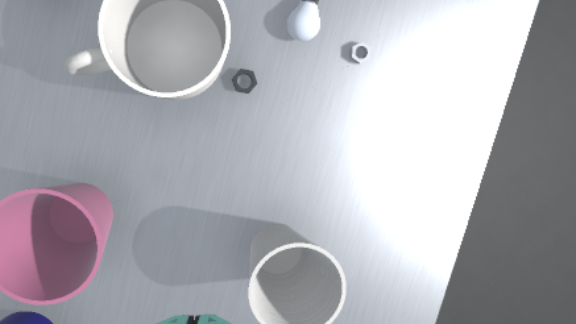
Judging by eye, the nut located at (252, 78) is 38 cm from the camera.
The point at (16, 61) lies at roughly 35 cm from the camera.
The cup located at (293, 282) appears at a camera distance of 39 cm.
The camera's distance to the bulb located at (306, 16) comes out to 36 cm.
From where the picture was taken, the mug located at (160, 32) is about 37 cm away.
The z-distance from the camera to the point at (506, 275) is 147 cm.
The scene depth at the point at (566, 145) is 145 cm.
